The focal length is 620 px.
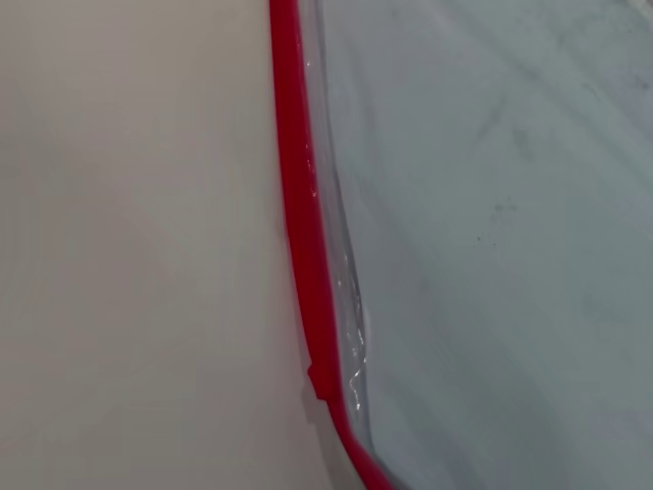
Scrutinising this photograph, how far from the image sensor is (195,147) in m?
0.238

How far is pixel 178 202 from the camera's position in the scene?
0.227 meters

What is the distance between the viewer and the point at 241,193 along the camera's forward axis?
23.7 centimetres

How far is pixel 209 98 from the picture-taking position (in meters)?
0.251

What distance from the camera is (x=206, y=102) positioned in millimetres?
249

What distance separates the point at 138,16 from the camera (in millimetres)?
254
